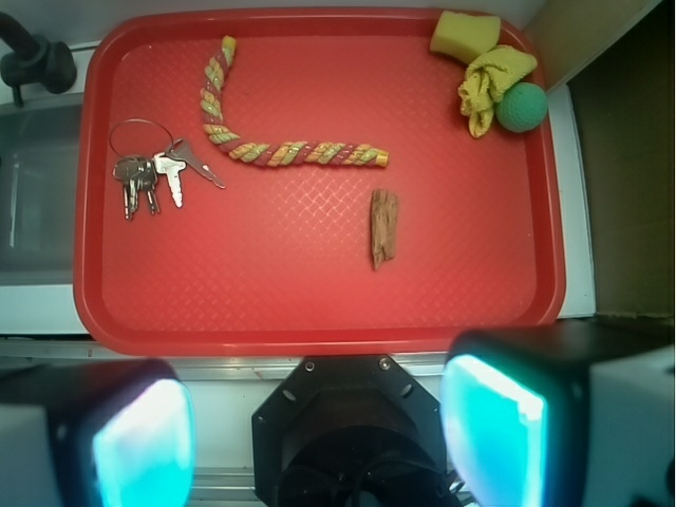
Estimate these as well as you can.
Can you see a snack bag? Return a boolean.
false
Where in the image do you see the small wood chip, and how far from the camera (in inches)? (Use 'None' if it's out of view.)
(383, 227), 11.2 in
